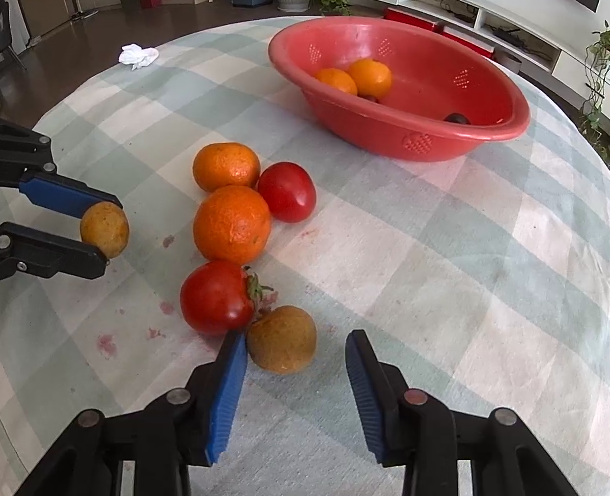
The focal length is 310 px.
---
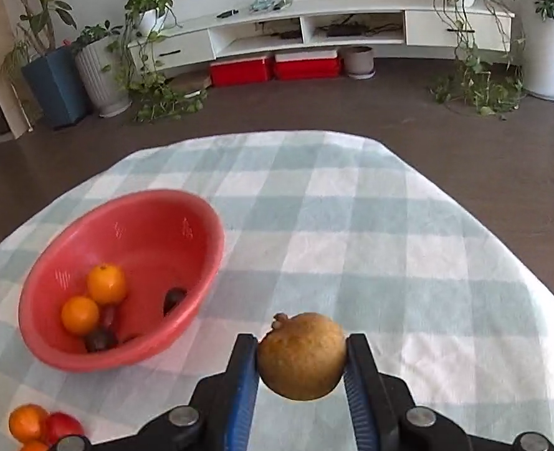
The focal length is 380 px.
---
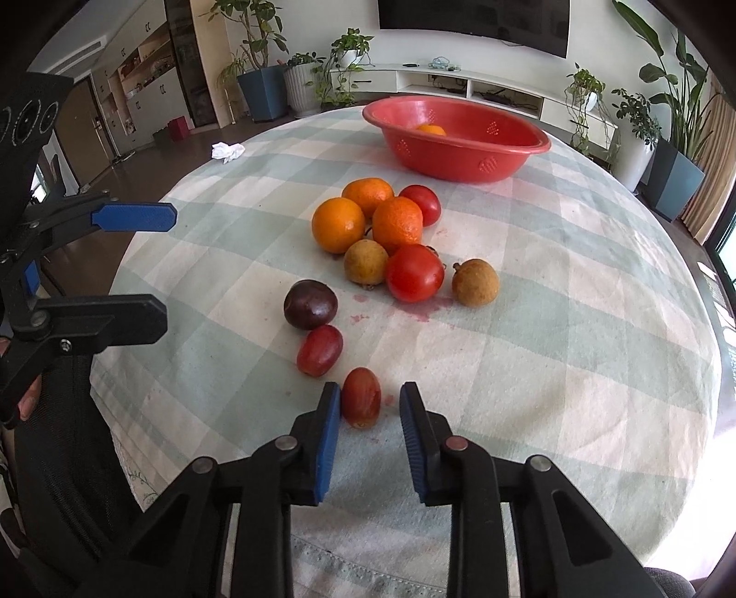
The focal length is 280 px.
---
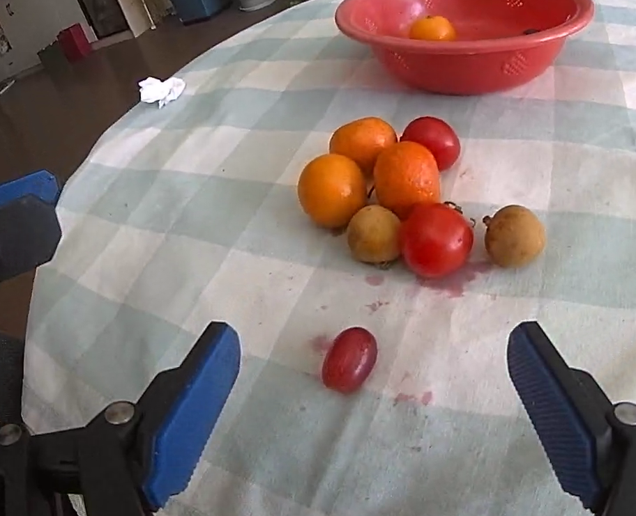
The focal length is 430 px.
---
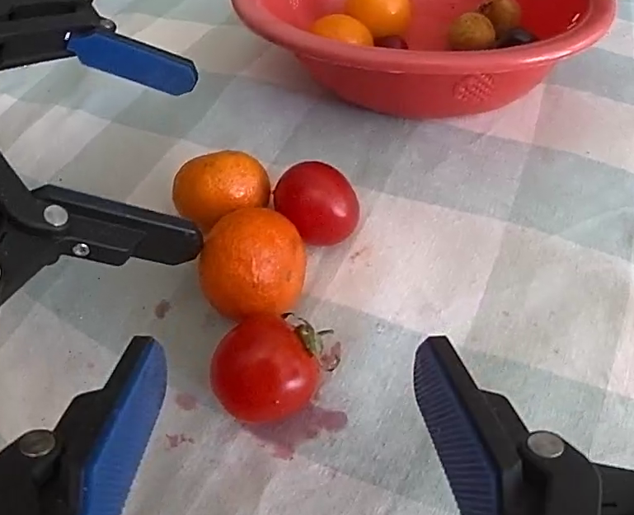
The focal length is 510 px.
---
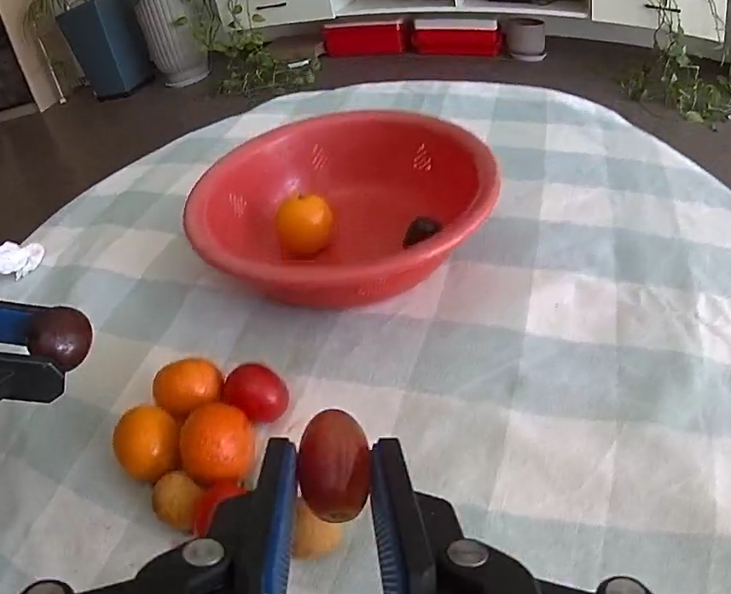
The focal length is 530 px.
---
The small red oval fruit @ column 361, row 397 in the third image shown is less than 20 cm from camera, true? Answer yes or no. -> yes
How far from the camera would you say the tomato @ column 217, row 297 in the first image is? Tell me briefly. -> Approximately 12 cm.
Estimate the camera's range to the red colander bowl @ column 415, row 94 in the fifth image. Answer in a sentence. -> The red colander bowl @ column 415, row 94 in the fifth image sits about 20 cm away.
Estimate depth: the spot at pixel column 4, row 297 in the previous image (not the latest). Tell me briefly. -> Estimated at 11 cm.
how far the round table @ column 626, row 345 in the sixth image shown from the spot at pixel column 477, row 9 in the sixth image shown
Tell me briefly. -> 185 cm or so.
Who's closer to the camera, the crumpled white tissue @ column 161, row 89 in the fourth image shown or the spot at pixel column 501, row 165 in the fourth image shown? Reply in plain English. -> The spot at pixel column 501, row 165 in the fourth image shown, it seems.
